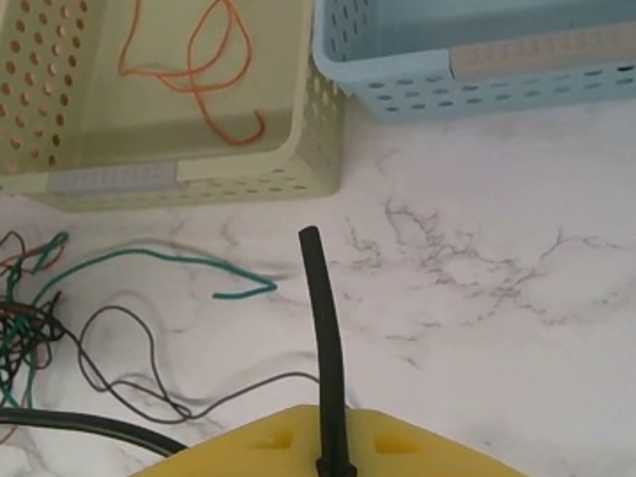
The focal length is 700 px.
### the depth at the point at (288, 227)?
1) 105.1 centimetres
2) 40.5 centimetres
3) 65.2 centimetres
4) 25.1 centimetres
2) 40.5 centimetres

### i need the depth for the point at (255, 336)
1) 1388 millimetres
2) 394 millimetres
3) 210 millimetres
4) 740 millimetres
2) 394 millimetres

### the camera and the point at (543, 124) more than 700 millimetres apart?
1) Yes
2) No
2) No

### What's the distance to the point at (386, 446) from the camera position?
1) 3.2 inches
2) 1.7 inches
1) 3.2 inches

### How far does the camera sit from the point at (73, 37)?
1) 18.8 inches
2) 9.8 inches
1) 18.8 inches

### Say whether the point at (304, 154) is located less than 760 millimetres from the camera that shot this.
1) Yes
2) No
1) Yes

